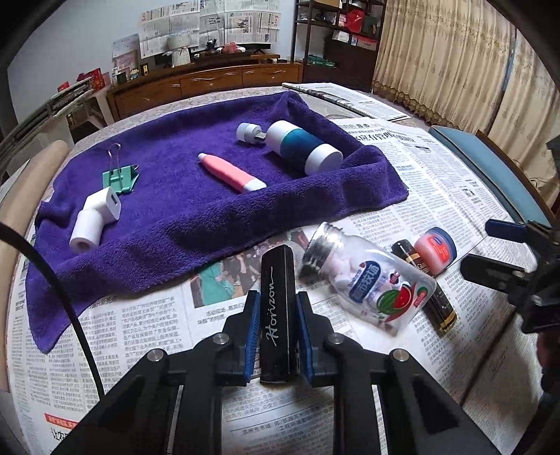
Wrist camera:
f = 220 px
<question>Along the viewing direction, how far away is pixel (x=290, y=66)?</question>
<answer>Approximately 155.9 cm.</answer>
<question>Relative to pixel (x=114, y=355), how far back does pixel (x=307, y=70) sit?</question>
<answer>Approximately 158.8 cm.</answer>
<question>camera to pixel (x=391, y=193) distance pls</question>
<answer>Approximately 19.0 cm.</answer>
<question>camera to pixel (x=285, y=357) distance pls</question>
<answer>Approximately 9.5 cm.</answer>
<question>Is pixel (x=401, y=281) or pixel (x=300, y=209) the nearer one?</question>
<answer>Pixel (x=401, y=281).</answer>
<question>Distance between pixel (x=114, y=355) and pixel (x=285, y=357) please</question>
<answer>Approximately 11.3 cm.</answer>
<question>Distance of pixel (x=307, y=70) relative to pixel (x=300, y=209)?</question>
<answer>Approximately 236.0 cm.</answer>
